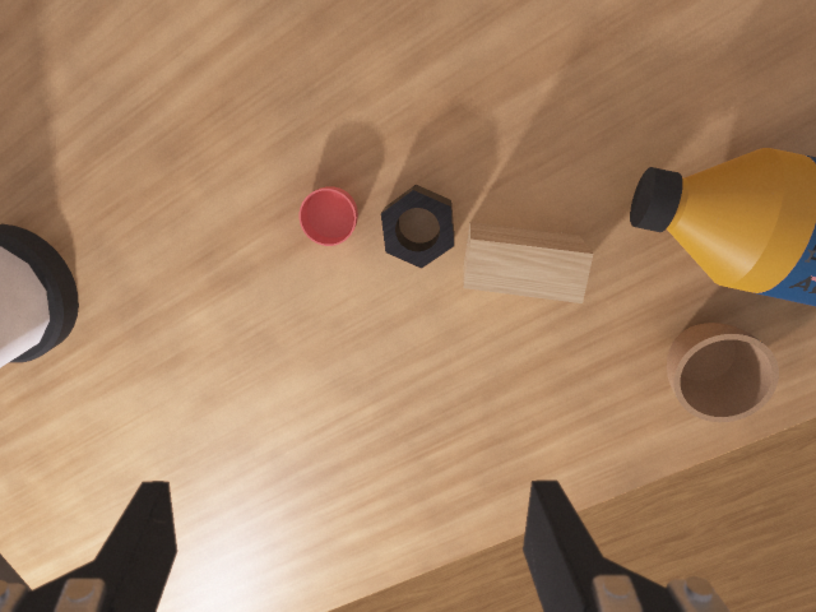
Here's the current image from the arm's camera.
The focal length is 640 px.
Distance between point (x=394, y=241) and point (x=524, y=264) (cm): 7.3
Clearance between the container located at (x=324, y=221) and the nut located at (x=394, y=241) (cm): 1.5
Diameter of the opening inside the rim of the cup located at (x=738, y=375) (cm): 4.5
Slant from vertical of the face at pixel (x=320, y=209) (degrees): 90
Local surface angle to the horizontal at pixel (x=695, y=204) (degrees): 36
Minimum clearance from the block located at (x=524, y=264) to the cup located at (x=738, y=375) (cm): 6.2
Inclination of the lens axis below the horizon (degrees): 70
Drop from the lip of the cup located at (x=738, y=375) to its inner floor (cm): 3.2
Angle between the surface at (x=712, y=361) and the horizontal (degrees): 0
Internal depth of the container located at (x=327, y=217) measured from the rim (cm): 1.2
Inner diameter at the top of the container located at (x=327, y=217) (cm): 3.1
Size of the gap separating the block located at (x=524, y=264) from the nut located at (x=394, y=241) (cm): 0.7
